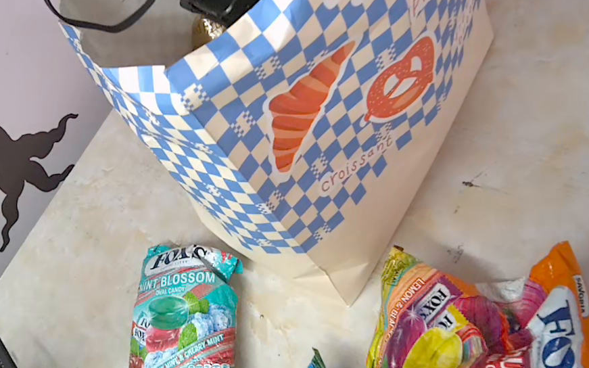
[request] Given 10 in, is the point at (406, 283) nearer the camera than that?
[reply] No
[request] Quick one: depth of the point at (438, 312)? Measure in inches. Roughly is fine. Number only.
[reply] 13
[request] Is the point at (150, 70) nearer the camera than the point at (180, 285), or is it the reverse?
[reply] point at (150, 70)
